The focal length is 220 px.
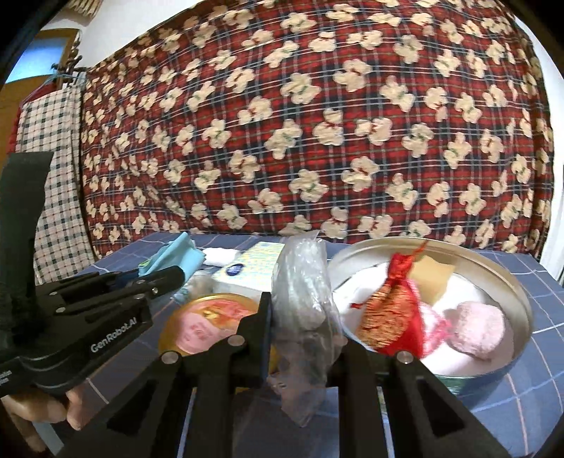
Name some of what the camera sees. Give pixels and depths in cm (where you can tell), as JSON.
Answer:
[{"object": "clear plastic bag", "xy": [305, 282]}, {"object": "pink fluffy ball", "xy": [476, 331]}, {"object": "red brocade pouch", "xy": [391, 314], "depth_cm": 15.4}, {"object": "round metal tin", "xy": [522, 310]}]

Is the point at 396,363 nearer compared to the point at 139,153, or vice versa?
the point at 396,363

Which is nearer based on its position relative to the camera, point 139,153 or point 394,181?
point 394,181

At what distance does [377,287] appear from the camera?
11.37 inches

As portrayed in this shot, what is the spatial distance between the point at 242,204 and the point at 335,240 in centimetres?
22.8

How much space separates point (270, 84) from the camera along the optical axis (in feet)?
1.176

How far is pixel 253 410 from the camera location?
0.461ft

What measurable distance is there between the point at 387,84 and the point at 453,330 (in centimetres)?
43.2

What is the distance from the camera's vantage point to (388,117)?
339mm

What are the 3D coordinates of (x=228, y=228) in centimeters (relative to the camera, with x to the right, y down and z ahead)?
(-14.2, -3.6, 53.9)

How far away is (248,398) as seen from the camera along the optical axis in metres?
0.152

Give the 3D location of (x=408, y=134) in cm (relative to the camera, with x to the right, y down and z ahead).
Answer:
(24.5, -21.6, 34.1)

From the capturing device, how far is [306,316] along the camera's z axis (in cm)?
8.7

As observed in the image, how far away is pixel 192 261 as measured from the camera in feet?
0.581

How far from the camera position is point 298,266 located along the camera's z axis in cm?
9.6

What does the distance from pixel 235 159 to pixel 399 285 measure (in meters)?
0.411

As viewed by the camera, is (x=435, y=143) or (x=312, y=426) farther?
(x=435, y=143)

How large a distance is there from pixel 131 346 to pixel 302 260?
249 mm
